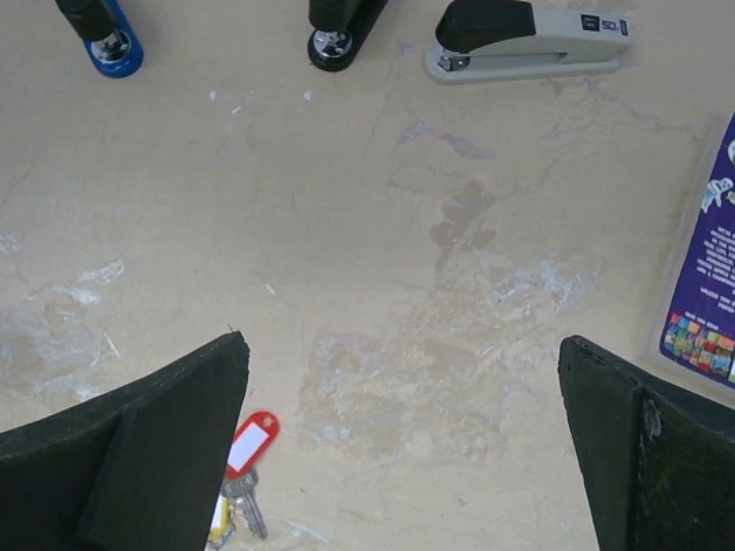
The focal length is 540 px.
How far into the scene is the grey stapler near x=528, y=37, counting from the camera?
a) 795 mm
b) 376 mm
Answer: b
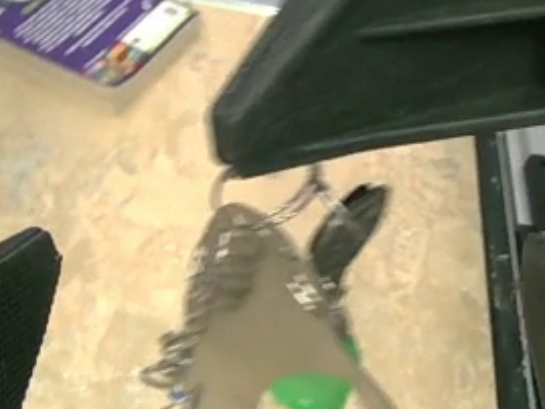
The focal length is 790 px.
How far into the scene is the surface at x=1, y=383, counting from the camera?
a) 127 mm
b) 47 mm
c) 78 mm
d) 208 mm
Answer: a
